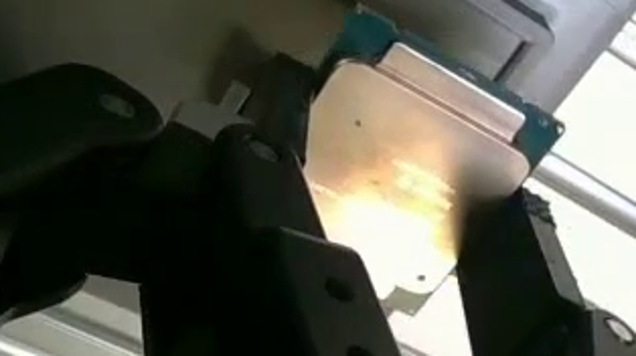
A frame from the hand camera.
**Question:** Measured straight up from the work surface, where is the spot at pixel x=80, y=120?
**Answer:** Its height is 9.2 centimetres.

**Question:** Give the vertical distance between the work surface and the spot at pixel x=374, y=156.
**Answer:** It's 6.1 centimetres up.

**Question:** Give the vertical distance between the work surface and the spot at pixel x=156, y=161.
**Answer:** Its height is 8.6 centimetres.

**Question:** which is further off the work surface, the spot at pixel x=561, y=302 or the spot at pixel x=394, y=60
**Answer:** The spot at pixel x=561, y=302 is higher.

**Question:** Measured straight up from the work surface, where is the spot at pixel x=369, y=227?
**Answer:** Its height is 6.3 centimetres.

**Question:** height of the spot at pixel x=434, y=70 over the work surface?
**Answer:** It's 5.8 centimetres up.

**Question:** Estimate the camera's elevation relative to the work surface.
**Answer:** It's 18.4 centimetres up.

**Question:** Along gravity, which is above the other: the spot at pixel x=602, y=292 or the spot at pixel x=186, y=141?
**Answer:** It's the spot at pixel x=186, y=141.

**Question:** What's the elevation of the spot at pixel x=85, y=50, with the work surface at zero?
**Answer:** Its height is 0.0 centimetres.

